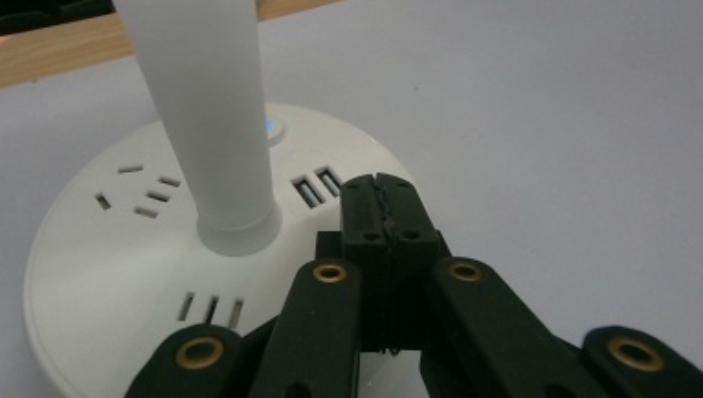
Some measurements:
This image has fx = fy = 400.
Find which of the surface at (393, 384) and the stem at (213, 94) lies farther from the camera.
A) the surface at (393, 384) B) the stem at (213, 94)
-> A)
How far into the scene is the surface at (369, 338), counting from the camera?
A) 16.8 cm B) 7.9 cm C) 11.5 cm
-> B)
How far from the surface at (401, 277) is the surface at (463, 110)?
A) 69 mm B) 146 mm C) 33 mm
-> B)
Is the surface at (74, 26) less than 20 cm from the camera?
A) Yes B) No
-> B)
